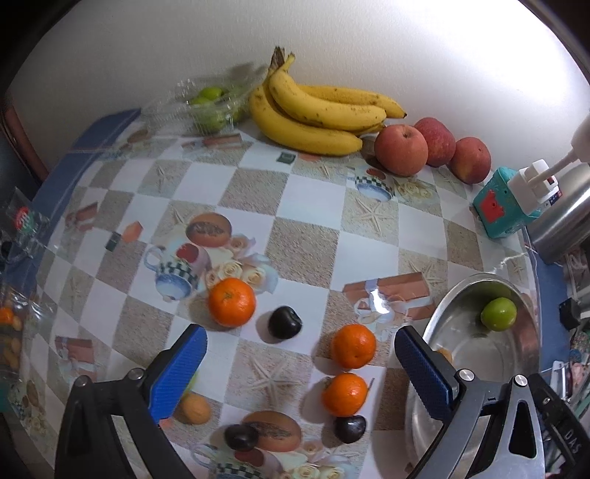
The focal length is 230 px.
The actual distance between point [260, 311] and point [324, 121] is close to 22.4 centimeters.
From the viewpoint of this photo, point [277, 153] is 26.8 centimeters away.
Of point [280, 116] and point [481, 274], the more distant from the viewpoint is point [280, 116].
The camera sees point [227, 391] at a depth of 15.9 centimeters.
